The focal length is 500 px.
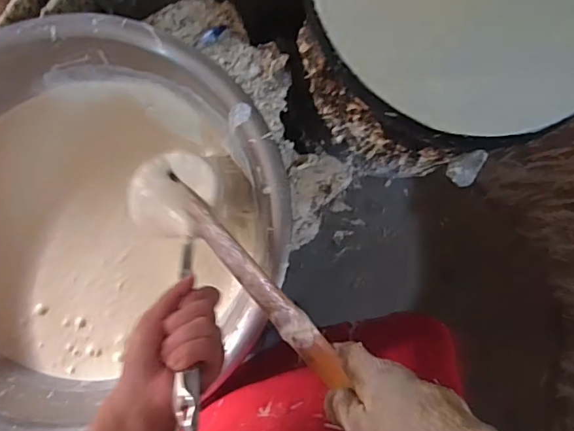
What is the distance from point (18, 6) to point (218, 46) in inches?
10.87

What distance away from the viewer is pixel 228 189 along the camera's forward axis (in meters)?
0.727

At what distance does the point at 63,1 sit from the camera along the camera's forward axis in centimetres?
73.3

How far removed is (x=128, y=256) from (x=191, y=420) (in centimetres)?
40.2

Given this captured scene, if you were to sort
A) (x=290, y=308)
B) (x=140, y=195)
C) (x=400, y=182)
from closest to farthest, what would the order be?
(x=290, y=308) → (x=140, y=195) → (x=400, y=182)

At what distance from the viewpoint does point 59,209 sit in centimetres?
72.0

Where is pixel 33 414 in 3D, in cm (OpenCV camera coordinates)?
(-30.0, 23.6, 63.0)

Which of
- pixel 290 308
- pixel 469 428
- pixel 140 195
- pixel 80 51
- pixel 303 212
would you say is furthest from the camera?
pixel 303 212

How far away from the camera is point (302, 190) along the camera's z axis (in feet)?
2.499

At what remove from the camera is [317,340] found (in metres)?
0.439

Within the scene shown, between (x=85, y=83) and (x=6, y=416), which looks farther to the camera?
(x=85, y=83)

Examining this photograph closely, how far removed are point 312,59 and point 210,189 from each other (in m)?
0.209

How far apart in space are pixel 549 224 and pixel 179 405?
42.94 inches

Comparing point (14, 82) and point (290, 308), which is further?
point (14, 82)

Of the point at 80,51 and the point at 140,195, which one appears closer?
the point at 140,195

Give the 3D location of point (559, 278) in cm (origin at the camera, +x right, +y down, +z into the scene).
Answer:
(73.6, 16.8, 129.0)

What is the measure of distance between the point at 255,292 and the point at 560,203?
856 mm

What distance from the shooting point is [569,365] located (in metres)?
1.283

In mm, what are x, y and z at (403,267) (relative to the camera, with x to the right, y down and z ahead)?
(334, 144, 1397)

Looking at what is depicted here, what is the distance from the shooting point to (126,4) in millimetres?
908

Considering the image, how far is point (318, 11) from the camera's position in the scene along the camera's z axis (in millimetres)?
538

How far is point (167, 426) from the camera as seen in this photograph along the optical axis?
38.3cm

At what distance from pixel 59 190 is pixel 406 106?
490 millimetres
